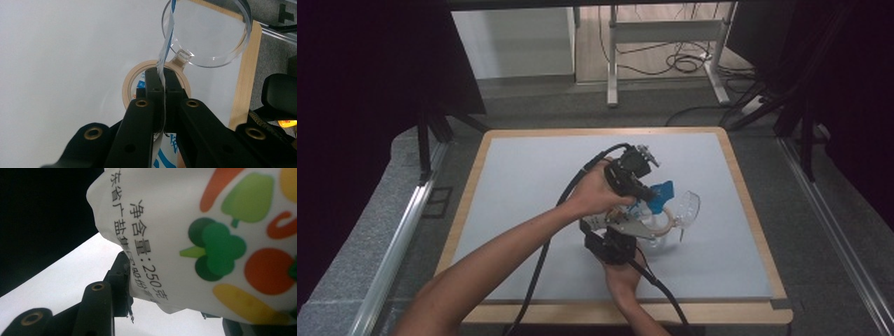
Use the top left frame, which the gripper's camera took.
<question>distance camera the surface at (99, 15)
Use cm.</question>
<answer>30.1 cm</answer>
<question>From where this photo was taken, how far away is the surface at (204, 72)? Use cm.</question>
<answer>29.2 cm</answer>
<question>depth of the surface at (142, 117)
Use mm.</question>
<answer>69 mm</answer>
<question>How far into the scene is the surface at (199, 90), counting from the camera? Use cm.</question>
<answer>28.1 cm</answer>
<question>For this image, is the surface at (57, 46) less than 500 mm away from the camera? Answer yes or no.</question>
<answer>Yes</answer>
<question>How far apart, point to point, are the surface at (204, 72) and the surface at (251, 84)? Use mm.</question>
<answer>103 mm</answer>
